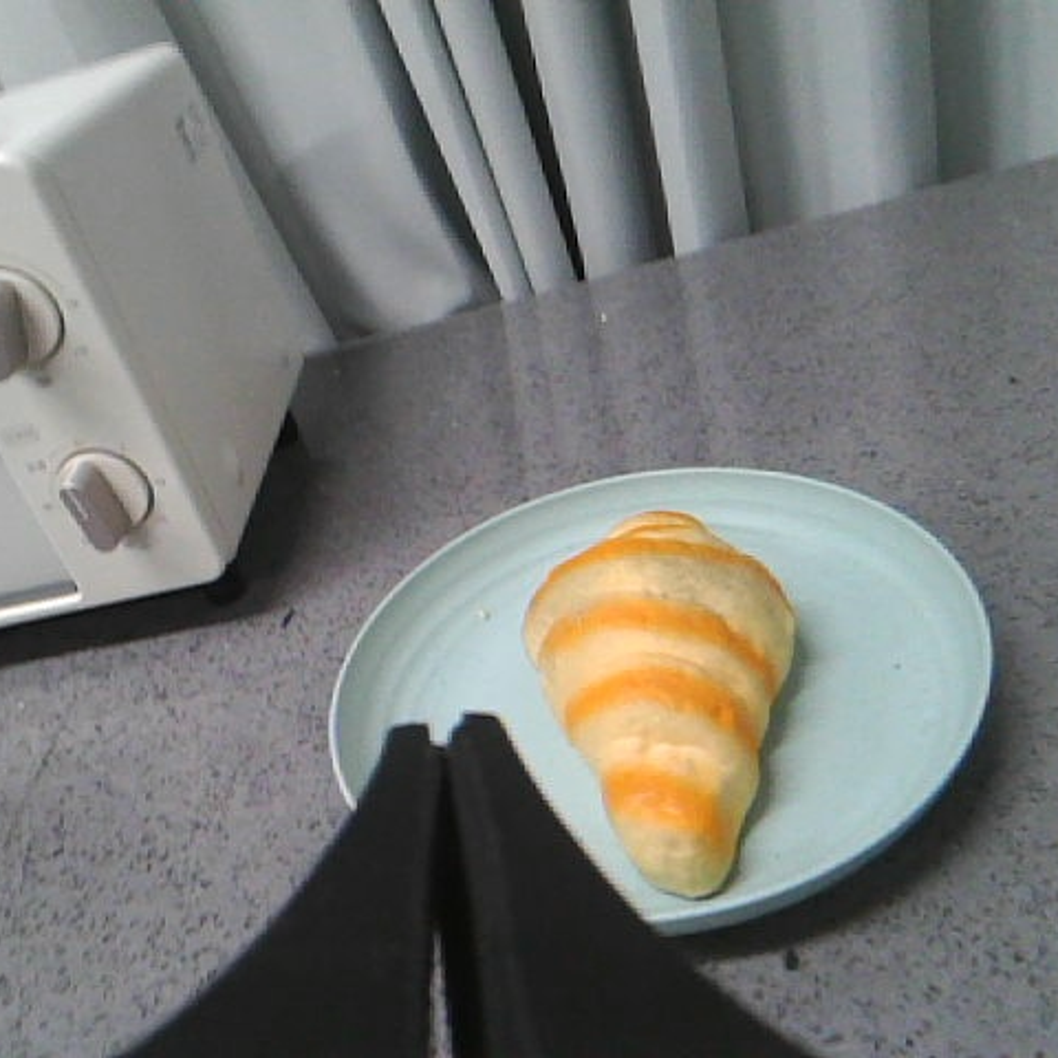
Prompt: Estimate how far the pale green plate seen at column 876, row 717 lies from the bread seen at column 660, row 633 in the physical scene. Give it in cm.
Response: 6.9 centimeters

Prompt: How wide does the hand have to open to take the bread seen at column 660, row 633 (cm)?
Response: 7.2 centimeters

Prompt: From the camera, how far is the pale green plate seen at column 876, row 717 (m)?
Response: 0.320 meters

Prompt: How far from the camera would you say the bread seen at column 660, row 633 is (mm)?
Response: 313 millimeters

